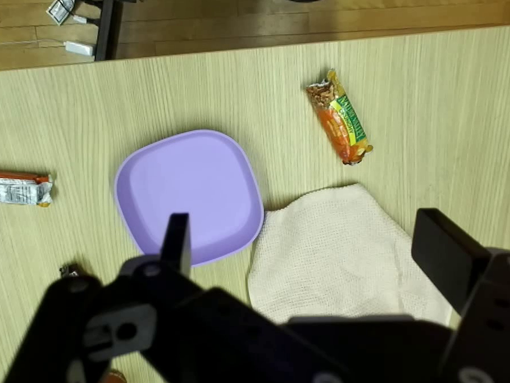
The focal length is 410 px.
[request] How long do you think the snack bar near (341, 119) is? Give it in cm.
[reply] Around 11.9 centimeters, longest side.
